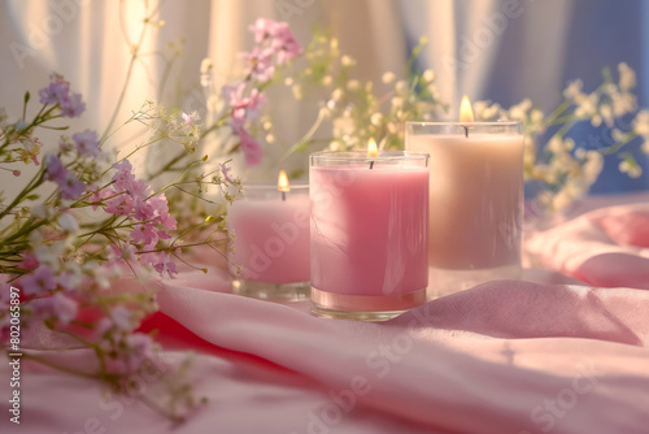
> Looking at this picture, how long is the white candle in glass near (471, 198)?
11.3 cm.
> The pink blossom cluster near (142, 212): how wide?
3.6 cm.
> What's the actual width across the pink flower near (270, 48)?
3.7 cm.
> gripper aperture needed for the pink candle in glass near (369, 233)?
6.5 cm.
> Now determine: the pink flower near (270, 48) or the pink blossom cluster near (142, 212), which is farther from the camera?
The pink flower.
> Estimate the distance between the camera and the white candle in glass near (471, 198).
70.1 cm.
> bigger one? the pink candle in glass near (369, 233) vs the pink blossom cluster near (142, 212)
The pink candle in glass.
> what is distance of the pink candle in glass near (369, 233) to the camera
64.5 cm.
